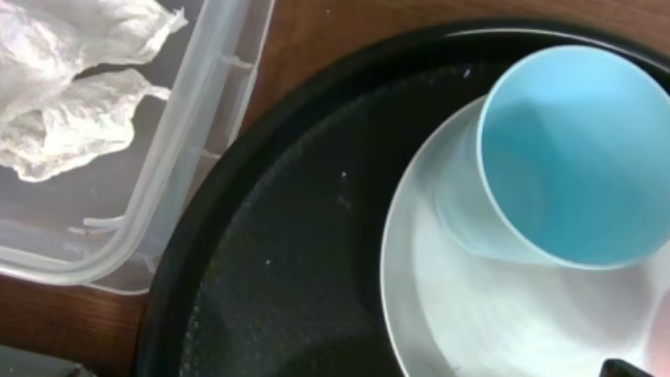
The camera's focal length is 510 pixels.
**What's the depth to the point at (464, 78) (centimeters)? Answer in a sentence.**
From the lens, the point at (464, 78) is about 26.7 centimeters away.

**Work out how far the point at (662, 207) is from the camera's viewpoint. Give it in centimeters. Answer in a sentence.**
Seen from the camera, the point at (662, 207) lies at a depth of 17.1 centimeters.

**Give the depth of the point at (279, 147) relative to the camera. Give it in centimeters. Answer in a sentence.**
The point at (279, 147) appears at a camera distance of 24.0 centimeters.

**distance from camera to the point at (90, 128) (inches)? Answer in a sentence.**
The point at (90, 128) lies at roughly 8.8 inches from the camera.

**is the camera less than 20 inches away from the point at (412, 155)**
Yes.

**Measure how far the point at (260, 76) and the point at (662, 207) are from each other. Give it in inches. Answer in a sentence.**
The distance from the point at (260, 76) to the point at (662, 207) is 7.2 inches.

